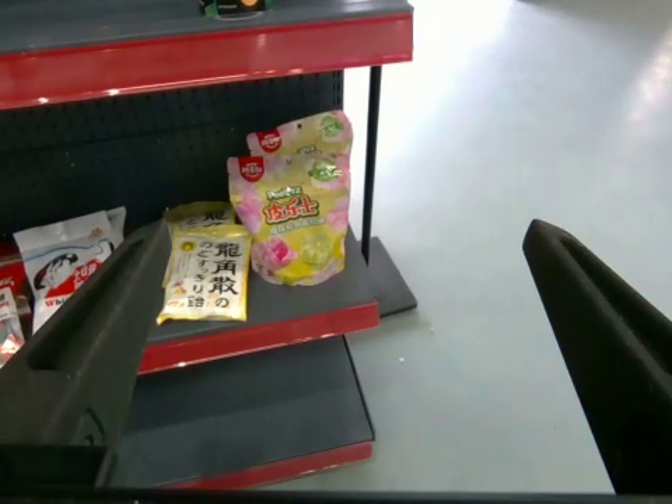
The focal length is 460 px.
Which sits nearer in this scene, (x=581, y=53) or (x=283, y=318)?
(x=283, y=318)

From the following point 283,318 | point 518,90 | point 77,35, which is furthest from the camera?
point 518,90

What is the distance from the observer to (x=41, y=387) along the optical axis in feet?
0.230

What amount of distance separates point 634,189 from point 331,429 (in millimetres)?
1494

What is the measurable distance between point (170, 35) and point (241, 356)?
86.1cm

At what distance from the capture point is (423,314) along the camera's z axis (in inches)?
52.23

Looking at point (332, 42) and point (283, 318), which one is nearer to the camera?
point (332, 42)

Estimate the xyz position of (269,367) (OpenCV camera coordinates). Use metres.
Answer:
(-0.159, 0.277, 1.093)

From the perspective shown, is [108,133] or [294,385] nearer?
[108,133]

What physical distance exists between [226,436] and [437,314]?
0.666 metres

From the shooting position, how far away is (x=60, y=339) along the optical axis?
0.080m

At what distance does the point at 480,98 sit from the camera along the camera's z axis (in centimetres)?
209.5

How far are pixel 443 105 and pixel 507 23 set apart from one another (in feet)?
3.277

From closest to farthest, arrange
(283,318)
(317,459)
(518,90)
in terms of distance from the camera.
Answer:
1. (283,318)
2. (317,459)
3. (518,90)

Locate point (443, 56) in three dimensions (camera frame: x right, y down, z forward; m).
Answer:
(0.529, -0.970, 2.329)

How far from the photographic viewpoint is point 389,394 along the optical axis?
1155mm

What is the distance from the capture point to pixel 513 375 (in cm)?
121.6

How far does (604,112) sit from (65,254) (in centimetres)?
220.7

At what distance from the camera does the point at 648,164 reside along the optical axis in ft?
6.179

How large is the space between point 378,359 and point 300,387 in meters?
0.247

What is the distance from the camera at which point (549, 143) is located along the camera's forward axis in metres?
1.921

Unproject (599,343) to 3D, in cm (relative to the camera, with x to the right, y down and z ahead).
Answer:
(5.2, 1.8, 9.5)

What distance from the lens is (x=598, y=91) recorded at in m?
2.204
